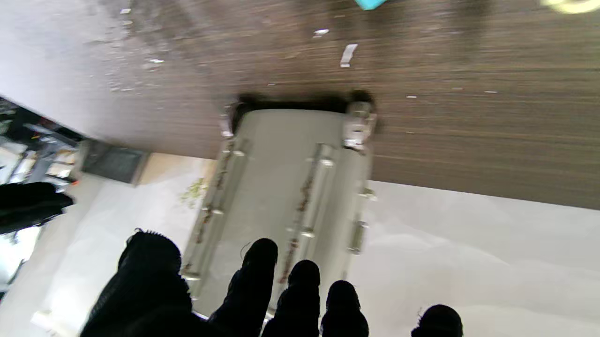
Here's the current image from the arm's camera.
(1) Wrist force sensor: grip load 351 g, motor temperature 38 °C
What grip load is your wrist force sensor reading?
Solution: The grip load reads 351 g.
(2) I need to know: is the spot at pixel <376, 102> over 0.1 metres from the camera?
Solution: yes
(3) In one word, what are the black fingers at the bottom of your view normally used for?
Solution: Gripping
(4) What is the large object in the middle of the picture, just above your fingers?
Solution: A grey, ridged hard case
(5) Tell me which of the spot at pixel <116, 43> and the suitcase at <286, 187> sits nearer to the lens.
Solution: the suitcase at <286, 187>
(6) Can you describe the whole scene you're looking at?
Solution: I see a tilted, slightly blurry view of a dark wood-look surface with small white scraps on it, next to a pale floor. A greyish case with ridges along it and dark corners sits in the middle, and my black fingers reach in from the bottom. There is some dark clutter in the background on the left.
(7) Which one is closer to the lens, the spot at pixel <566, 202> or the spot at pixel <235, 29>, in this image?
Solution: the spot at pixel <235, 29>
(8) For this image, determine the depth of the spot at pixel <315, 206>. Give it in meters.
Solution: about 0.253 metres
